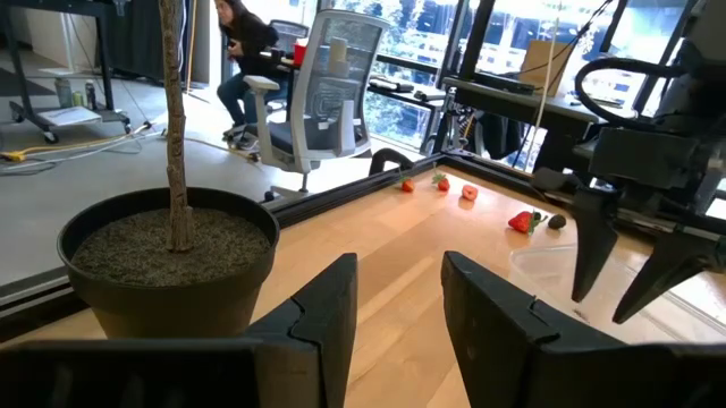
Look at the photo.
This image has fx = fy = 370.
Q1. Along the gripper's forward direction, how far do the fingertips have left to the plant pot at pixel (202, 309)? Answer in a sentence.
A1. Along where the gripper points, the separation between its tips and the plant pot is 0.078 m.

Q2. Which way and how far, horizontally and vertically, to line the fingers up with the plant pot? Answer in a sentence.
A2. Depth aside, aligning with the plant pot needs a move of 0.103 m to the left and 0.070 m down.

